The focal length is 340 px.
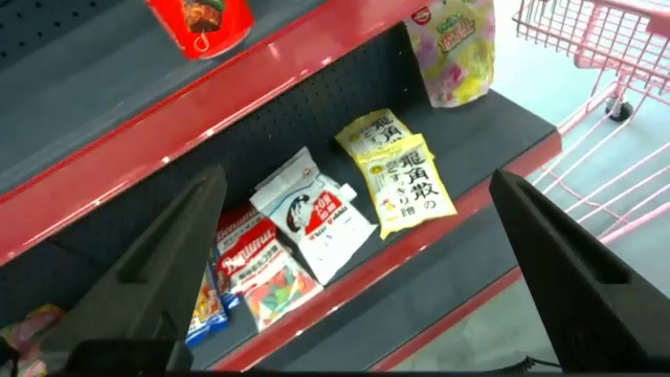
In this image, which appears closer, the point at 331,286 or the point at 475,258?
the point at 331,286

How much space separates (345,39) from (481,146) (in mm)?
463

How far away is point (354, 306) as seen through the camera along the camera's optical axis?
0.94m

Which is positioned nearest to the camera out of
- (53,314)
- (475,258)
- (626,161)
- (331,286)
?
(331,286)

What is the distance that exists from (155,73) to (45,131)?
0.10 m

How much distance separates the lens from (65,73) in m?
0.36

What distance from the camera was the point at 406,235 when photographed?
1.938 feet

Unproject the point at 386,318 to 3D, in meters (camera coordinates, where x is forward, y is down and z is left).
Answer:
(0.909, 0.320, -0.133)

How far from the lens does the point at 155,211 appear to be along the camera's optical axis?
0.68 m

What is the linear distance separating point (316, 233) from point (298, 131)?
23.3 centimetres

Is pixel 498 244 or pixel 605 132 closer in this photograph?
pixel 498 244

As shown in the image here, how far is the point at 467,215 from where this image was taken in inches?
24.45

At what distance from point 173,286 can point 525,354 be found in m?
1.03

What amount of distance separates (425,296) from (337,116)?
1.714ft

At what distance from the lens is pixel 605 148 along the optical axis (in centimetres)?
109.4

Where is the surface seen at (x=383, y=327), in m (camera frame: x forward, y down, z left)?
(0.901, 0.339, -0.123)

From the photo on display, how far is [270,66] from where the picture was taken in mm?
266

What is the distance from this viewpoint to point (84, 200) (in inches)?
10.11

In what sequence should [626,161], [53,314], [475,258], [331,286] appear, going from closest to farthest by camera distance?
1. [331,286]
2. [53,314]
3. [475,258]
4. [626,161]

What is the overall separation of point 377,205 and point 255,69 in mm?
394

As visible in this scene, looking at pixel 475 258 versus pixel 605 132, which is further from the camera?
pixel 605 132

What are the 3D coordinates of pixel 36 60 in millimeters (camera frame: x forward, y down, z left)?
(424, -170, 371)

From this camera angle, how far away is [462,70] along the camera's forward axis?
26.54 inches
